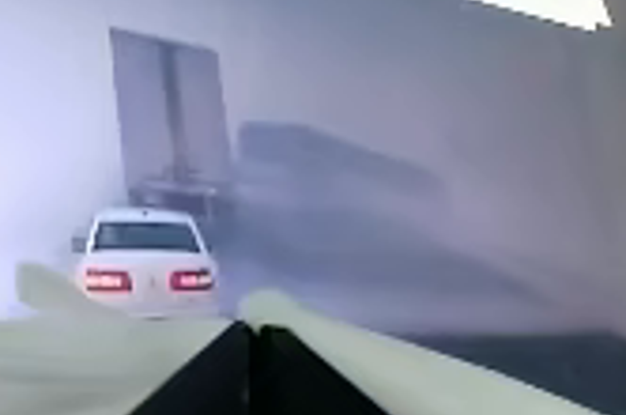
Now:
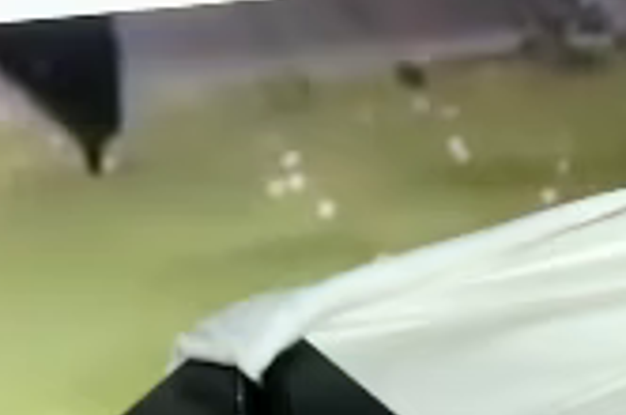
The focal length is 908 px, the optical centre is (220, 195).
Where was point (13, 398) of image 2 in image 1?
out of view
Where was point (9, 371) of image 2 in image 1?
out of view
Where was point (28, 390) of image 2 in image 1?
out of view
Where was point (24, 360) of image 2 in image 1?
out of view
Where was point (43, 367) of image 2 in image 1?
out of view
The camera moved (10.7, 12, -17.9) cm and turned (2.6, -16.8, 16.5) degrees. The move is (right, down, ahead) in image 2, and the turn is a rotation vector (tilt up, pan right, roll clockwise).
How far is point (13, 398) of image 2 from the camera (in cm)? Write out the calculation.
In image 1: out of view, so can't triangulate
Estimated depth ≈ 51.4 cm
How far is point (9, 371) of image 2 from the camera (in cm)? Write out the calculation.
In image 1: out of view, so can't triangulate
Estimated depth ≈ 52.2 cm
